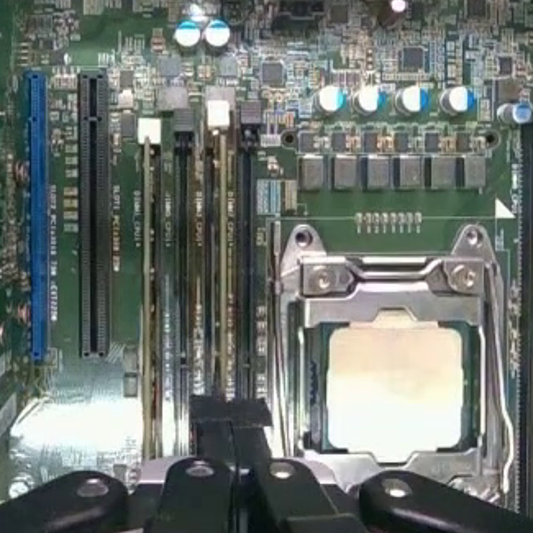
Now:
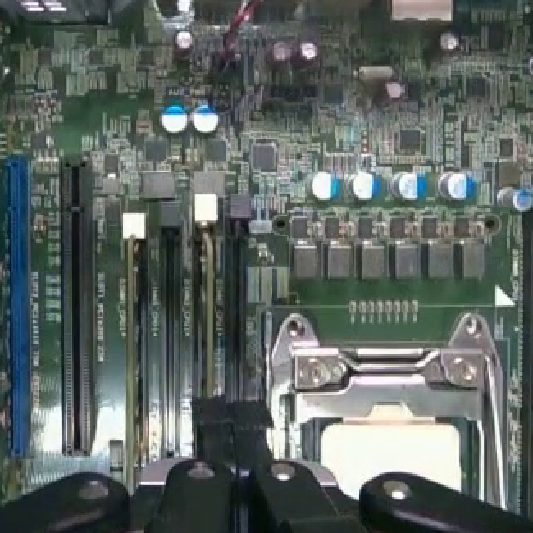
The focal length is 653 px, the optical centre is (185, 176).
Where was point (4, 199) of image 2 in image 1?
[25, 106]
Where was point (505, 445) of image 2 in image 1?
[506, 352]
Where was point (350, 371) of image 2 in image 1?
[356, 278]
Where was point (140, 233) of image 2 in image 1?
[155, 138]
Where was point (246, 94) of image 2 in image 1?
[256, 13]
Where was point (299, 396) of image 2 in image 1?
[307, 301]
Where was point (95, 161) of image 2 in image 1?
[111, 77]
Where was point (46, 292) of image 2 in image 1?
[64, 204]
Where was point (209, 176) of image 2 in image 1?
[220, 90]
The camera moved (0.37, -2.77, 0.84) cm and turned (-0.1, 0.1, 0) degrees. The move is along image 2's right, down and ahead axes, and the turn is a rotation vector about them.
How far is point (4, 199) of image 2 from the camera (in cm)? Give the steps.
In image 1: (25, 106)
Lens distortion: small
With the camera's turn undone = (25, 106) rotated by (0.1, -0.1, 0) degrees = (24, 105)
Parallax in y = 105 - 199 = -94 px
Pixels from centre = 105 - 176 = -71 px
Depth = (focal length * move down - pixels from centre * move ahead) / parallax = (653 * (-2.77) - (-71) * 0.84) / (-94) = (-1808.81 - (-59.64)) / (-94) = -1749.17 / (-94) = 18.6 cm
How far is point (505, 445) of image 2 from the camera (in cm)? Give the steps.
In image 1: (506, 352)
Lens distortion: small
With the camera's turn undone = (506, 352) rotated by (0.1, -0.1, 0) degrees = (504, 351)
Parallax in y = 351 - 445 = -94 px
Pixels from centre = 351 - 176 = 175 px
Depth = (focal length * move down - pixels from centre * move ahead) / parallax = (653 * (-2.77) - 175 * 0.84) / (-94) = (-1808.81 - 147) / (-94) = -1955.81 / (-94) = 20.8 cm
